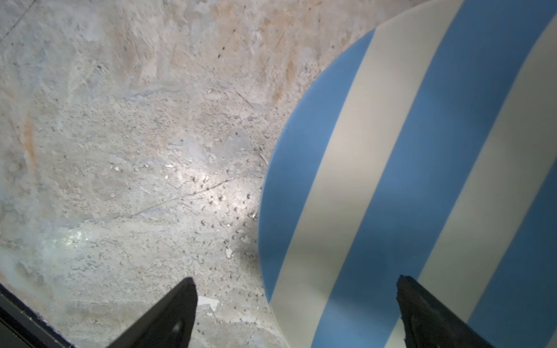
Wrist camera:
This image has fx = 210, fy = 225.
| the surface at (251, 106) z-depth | 113mm |
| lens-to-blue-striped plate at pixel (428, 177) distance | 98mm |
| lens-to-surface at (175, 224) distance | 131mm |
